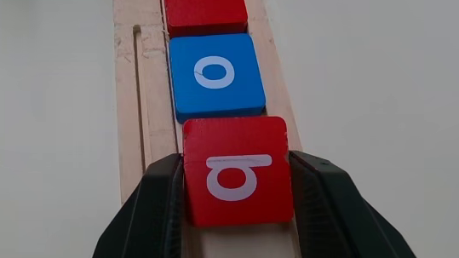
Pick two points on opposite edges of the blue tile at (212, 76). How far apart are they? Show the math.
Real size ≈ 3.0 cm
Endpoints: (172, 81), (259, 72)
Size in the image = sqrt((259 - 172)^2 + (81 - 72)^2) = 87 px
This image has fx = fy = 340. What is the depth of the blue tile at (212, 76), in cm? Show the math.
Depth = focal length * real size / size in the image = 340 * 3.0 / 87 = 11.7 cm
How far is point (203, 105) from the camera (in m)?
0.112
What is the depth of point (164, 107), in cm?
11.6
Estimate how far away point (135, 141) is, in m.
0.112
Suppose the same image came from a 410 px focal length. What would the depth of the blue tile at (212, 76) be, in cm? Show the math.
Depth = focal length * real size / size in the image = 410 * 3.0 / 87 = 14.1 cm
